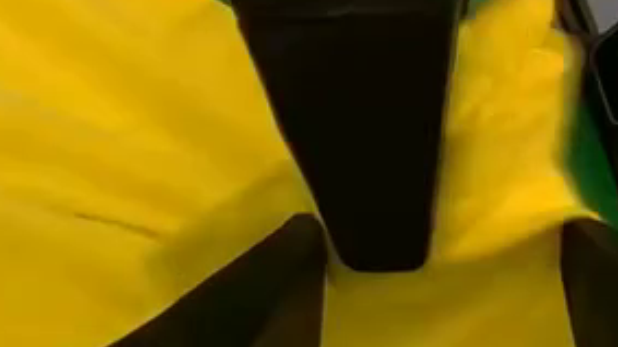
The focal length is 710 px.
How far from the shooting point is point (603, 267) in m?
0.087

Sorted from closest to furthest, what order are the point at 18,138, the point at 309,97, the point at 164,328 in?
the point at 164,328 < the point at 309,97 < the point at 18,138

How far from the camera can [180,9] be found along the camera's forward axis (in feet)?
0.888

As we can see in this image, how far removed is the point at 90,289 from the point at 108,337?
0.048ft

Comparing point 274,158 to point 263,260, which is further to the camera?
point 274,158

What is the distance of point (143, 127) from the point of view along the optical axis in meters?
0.243

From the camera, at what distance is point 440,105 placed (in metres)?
0.091

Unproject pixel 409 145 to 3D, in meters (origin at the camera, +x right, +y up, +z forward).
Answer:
(0.013, 0.004, 0.093)

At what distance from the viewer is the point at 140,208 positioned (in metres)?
0.229

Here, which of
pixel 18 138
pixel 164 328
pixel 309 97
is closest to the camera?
pixel 164 328

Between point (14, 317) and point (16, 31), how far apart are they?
0.319 feet

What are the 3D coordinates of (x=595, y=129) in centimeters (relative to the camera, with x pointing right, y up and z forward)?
(13.4, 2.0, 32.0)

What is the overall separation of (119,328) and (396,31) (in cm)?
15.5

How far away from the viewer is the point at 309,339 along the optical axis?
0.301 ft

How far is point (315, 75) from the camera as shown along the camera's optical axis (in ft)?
0.302

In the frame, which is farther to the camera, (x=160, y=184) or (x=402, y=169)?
(x=160, y=184)

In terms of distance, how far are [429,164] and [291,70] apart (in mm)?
22

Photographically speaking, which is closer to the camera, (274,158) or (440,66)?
(440,66)

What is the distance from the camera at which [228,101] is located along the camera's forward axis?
10.11 inches

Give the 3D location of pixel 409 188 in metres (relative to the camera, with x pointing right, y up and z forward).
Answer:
(0.014, -0.002, 0.095)

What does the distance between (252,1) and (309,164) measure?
23 millimetres

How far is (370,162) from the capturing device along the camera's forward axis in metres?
0.094

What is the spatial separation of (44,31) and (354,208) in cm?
18.6
